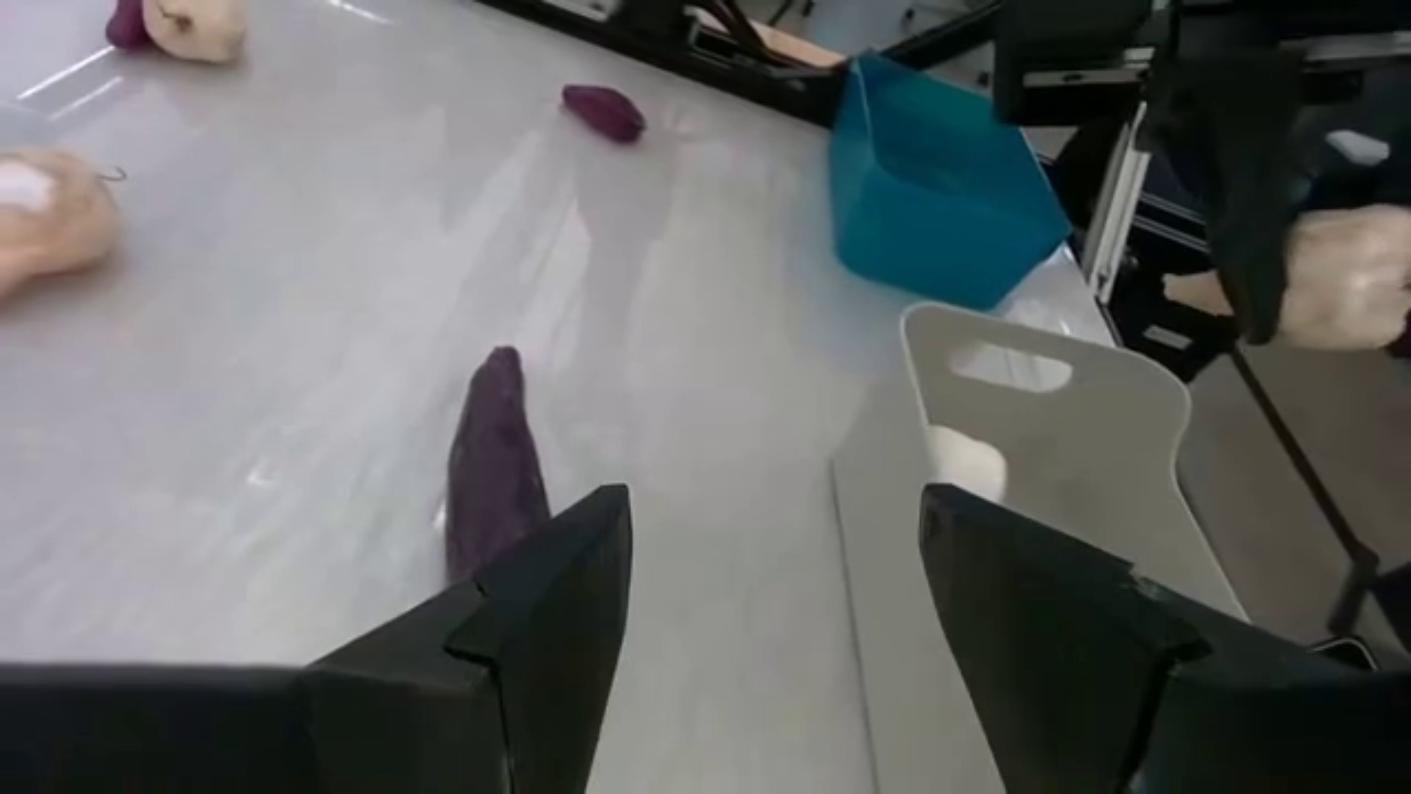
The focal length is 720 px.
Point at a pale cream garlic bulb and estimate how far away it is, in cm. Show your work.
Pixel: (56, 199)
Opposite edges: (59, 151), (59, 270)
Span in the image = 270 - 151 = 119 px
Real span ≈ 4.2 cm
Distance = focal length * real span / span in the image = 720 * 4.2 / 119 = 25.4 cm
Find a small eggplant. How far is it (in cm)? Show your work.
Pixel: (600, 106)
Opposite edges: (570, 86), (640, 132)
Span in the image = sqrt((640 - 570)^2 + (132 - 86)^2) = 84 px
Real span ≈ 5.5 cm
Distance = focal length * real span / span in the image = 720 * 5.5 / 84 = 47.1 cm
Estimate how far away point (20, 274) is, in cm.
25.0
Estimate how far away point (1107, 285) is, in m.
0.532
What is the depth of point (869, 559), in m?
0.261
